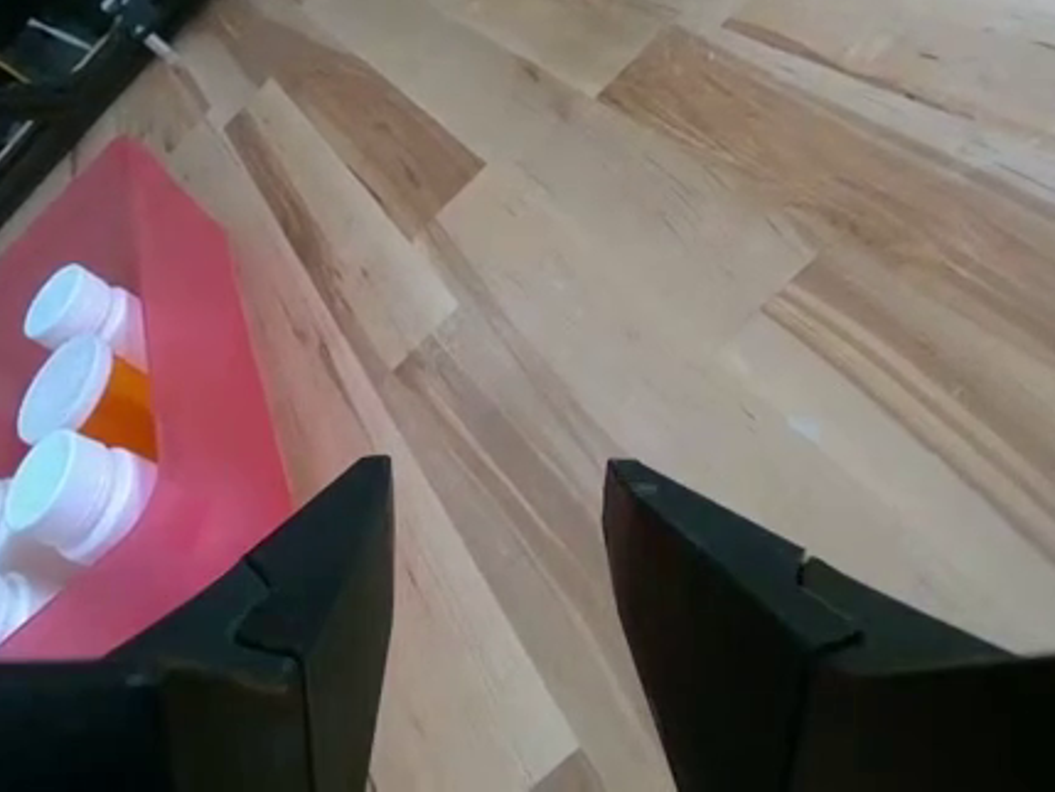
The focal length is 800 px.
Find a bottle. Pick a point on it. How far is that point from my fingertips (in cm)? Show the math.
Where the fingertips would meet: at (510, 483), depth ≈ 10.9 cm
Bottle: at (84, 483), depth ≈ 25.6 cm
Ahead = object depth - fingertip depth = 25.6 - 10.9 = 14.7 cm
Right of the fingertips ≈ -12.3 cm
Down from the fingertips ≈ 2.5 cm
Straight-line distance = sqrt(ahead^2 + right^2 + down^2) = sqrt(14.7^2 + (-12.3)^2 + 2.5^2) = 19.3 cm
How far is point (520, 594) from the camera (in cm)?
21.9
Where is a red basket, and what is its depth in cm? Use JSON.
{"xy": [220, 456], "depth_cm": 26.5}
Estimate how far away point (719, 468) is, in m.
0.202
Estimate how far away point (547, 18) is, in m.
0.347
